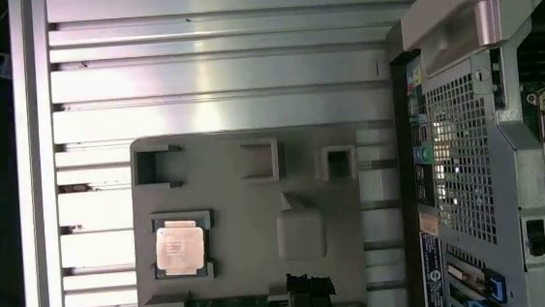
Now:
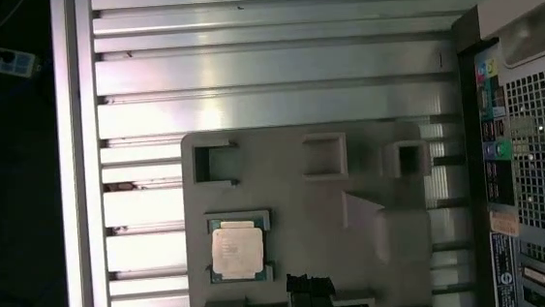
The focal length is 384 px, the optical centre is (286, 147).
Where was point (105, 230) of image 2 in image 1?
[60, 228]
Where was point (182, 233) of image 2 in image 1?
[131, 232]
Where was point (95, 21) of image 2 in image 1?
[51, 34]
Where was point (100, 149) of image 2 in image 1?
[55, 153]
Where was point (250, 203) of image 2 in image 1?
[193, 204]
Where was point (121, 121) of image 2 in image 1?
[76, 127]
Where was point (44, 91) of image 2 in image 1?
hidden
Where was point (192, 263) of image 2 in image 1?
[139, 260]
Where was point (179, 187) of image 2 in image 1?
[129, 189]
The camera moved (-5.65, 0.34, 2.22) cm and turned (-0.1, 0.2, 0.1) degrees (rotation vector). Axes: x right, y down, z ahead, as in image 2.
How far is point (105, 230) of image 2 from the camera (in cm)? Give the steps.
Match in image 1: (60, 228)
Lens distortion: small
Corrected for the turn = (60, 228) rotated by (0.1, -0.2, -0.1) degrees = (58, 228)
Shift in x = 58 - 105 = -47 px
Pixels from centre = 58 - 286 = -228 px
Depth = (focal length × move right - pixels from centre × move ahead) / shift = (384 × (-5.65) - (-228) × 2.22) / (-47) = (-2169.6 - (-506.16)) / (-47) = -1663.44 / (-47) = 35.4 cm
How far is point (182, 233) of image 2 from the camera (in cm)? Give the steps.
Match in image 1: (131, 232)
Lens distortion: small
Corrected for the turn = (131, 232) rotated by (0.1, -0.2, -0.1) degrees = (130, 232)
Shift in x = 130 - 182 = -52 px
Pixels from centre = 130 - 286 = -156 px
Depth = (focal length × move right - pixels from centre × move ahead) / shift = (384 × (-5.65) - (-156) × 2.22) / (-52) = (-2169.6 - (-346.32)) / (-52) = -1823.28 / (-52) = 35.1 cm
